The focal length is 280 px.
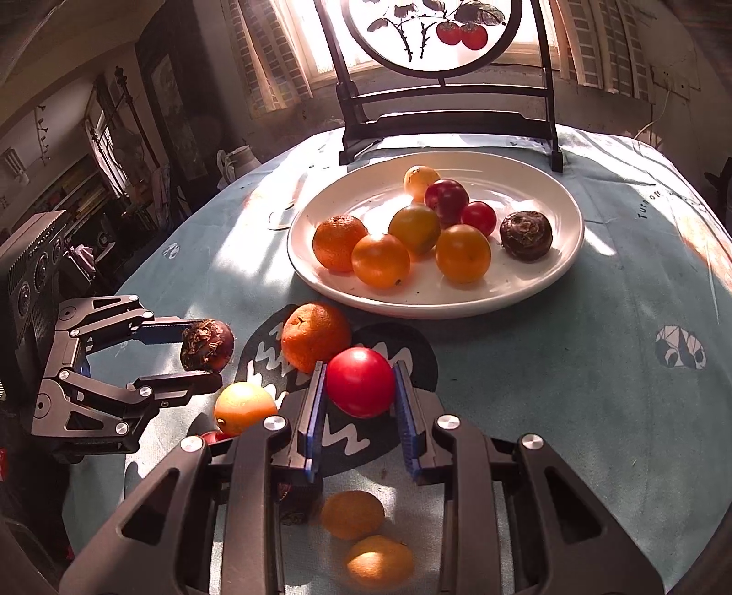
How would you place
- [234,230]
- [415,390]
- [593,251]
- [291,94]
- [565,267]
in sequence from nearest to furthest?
1. [415,390]
2. [565,267]
3. [593,251]
4. [234,230]
5. [291,94]

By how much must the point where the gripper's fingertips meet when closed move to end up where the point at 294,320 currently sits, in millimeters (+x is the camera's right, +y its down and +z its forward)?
(-43, -23, 40)

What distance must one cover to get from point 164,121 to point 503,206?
201.6 centimetres

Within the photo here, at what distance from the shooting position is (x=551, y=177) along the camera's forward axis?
8.25 inches

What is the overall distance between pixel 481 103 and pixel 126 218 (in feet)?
11.332

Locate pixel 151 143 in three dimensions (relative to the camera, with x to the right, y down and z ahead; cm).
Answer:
(-156.1, -114.6, 140.3)

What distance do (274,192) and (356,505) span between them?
16.67 inches

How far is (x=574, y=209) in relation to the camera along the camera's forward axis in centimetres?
17.2

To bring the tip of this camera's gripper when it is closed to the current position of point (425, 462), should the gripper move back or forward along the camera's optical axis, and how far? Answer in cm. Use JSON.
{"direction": "back", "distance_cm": 6.1}

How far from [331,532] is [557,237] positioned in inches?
9.65

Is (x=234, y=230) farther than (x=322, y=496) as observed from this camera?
Yes

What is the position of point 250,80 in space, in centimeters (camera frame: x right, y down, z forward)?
(-46.2, -89.9, 83.3)

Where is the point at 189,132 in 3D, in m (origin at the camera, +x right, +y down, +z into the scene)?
(-1.005, -0.964, 1.197)

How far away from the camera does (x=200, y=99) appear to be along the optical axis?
1.091m

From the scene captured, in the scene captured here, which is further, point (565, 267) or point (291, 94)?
point (291, 94)

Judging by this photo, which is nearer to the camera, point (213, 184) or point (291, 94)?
point (291, 94)

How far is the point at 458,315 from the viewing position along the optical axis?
0.139 meters

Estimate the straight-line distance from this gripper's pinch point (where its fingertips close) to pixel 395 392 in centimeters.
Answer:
2.2

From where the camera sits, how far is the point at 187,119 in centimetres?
112.5

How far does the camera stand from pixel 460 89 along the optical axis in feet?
1.073

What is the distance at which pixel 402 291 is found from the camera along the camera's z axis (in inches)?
7.60

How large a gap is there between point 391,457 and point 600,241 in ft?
0.780

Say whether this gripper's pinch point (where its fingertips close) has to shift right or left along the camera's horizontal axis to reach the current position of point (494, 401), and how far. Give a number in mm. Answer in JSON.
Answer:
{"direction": "right", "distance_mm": 69}

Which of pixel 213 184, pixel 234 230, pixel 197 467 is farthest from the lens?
pixel 213 184

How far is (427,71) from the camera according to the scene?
33.1 cm

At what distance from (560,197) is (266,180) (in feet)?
1.473

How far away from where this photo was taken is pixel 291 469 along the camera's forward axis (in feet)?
0.211
